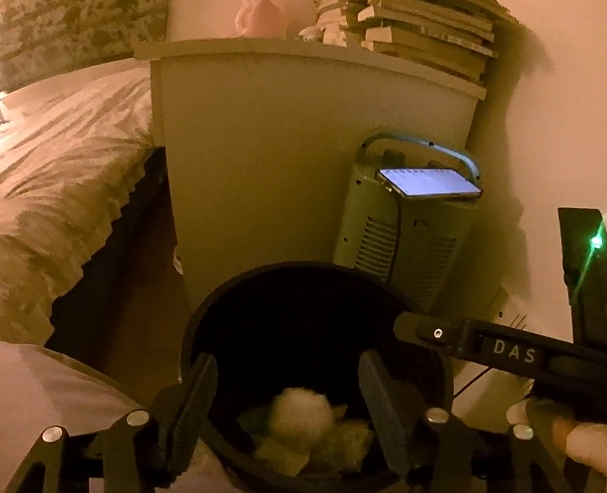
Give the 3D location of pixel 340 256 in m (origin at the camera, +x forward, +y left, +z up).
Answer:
(0.515, -0.062, -0.016)

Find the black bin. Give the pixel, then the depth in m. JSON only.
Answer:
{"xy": [205, 308], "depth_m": 0.302}

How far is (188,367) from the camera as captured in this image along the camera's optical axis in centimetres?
24.4

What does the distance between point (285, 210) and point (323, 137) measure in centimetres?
15.6

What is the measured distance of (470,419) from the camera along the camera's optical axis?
478 millimetres

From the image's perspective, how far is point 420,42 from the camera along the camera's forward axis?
1.370 feet

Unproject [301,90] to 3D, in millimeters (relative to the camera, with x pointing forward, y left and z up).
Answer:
(443, 0, 248)

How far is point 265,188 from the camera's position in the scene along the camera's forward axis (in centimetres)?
54.0

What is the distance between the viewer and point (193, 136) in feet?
1.51

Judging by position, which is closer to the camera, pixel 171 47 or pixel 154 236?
pixel 171 47

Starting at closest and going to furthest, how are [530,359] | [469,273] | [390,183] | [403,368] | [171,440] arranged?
[171,440] → [530,359] → [403,368] → [390,183] → [469,273]

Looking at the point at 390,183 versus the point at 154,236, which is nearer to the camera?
the point at 390,183

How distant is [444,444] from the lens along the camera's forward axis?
6.1 centimetres

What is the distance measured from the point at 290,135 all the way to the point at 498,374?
545 mm

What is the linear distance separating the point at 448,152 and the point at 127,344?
0.88m

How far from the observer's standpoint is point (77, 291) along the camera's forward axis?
52.7cm

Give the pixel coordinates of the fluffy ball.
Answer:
[297,416]

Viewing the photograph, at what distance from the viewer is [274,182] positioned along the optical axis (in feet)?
1.76

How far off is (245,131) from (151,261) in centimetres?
75.0
